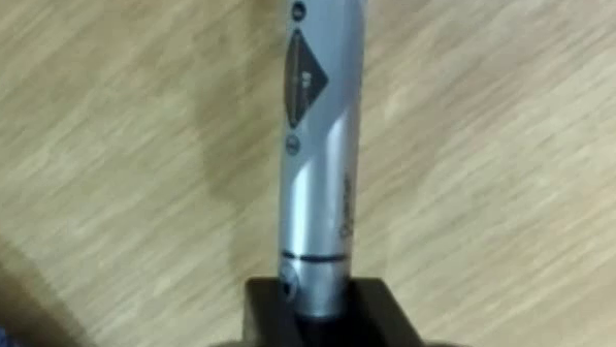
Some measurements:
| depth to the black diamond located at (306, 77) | 6.1 inches |
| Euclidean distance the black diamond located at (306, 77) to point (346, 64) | 0.3 inches |
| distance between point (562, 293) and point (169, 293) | 4.2 inches |
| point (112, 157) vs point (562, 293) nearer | Point (112, 157) |
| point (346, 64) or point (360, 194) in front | Point (346, 64) |
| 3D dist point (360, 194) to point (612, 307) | 3.0 inches |
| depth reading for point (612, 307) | 8.7 inches |
